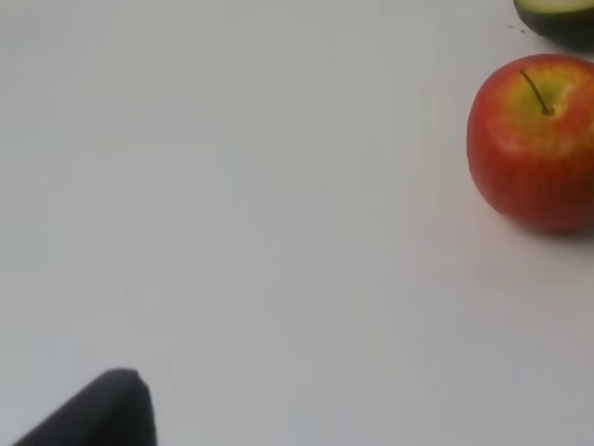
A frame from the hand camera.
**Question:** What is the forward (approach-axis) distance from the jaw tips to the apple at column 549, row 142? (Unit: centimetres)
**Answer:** 27.0 centimetres

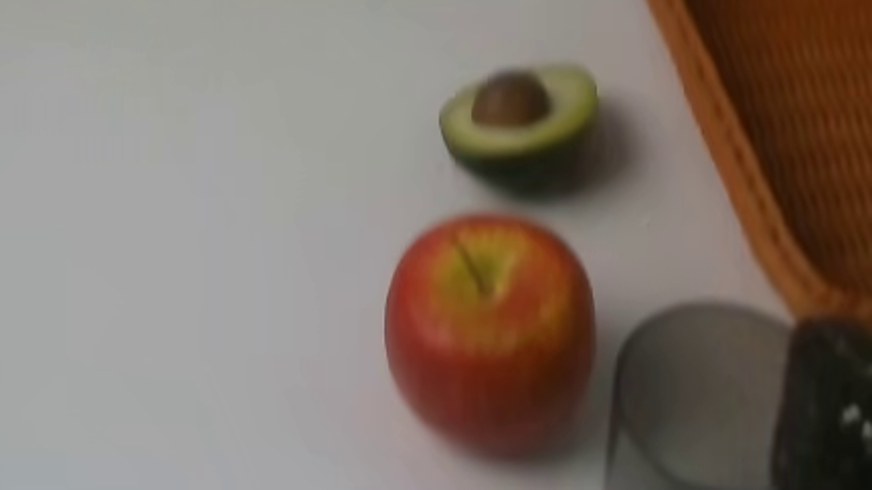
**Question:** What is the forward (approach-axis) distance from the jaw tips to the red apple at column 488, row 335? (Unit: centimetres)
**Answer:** 25.6 centimetres

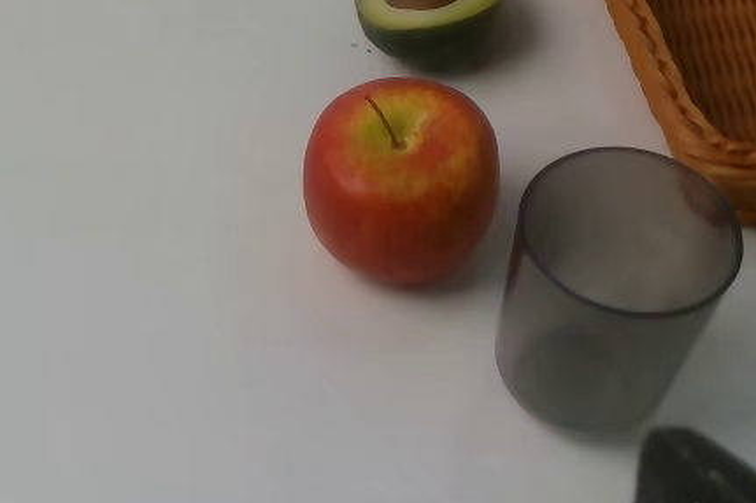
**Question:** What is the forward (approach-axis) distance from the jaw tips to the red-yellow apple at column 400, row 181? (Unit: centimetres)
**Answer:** 27.0 centimetres

